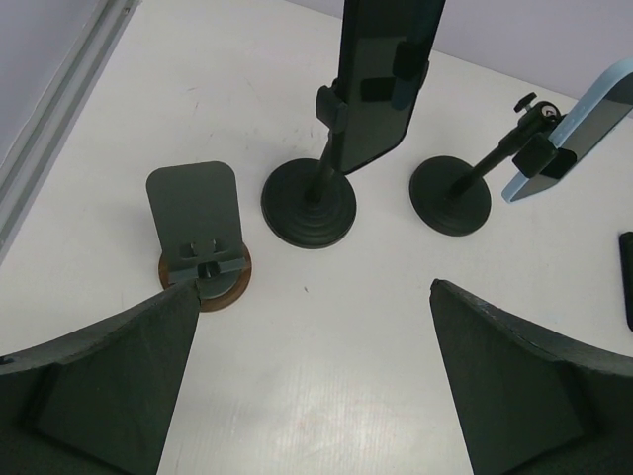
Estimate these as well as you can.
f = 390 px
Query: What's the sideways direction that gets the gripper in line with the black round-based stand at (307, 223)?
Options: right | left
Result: left
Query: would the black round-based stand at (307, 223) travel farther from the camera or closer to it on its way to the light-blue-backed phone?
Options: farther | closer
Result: closer
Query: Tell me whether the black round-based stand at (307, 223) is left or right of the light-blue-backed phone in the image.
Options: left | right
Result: left
